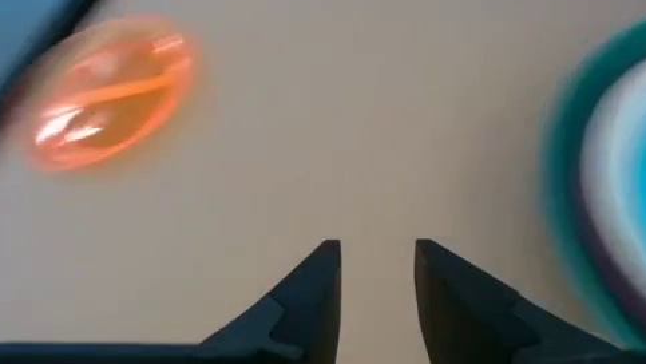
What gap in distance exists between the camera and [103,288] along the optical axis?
298 mm

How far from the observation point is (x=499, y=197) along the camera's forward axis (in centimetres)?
26.8

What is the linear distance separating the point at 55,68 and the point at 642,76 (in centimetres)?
46.2

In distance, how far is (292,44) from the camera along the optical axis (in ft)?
1.187

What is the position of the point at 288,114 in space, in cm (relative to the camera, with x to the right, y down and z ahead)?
(-2.6, -5.1, 33.0)

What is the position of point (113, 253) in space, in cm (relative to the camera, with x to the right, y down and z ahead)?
(-14.8, 5.0, 30.8)

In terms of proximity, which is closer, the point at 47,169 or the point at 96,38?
the point at 47,169

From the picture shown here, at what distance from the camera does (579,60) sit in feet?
0.979

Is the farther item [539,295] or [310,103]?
[310,103]

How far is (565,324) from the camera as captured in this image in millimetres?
64

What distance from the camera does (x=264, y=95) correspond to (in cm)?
34.3

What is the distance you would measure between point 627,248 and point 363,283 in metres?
0.138

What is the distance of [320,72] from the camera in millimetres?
342

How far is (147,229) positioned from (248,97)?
12.5cm

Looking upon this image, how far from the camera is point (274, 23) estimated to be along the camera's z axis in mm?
378

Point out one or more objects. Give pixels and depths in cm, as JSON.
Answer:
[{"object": "orange plate", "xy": [111, 94], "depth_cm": 37.8}]

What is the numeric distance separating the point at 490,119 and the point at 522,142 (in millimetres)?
27

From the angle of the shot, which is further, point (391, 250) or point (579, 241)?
point (391, 250)
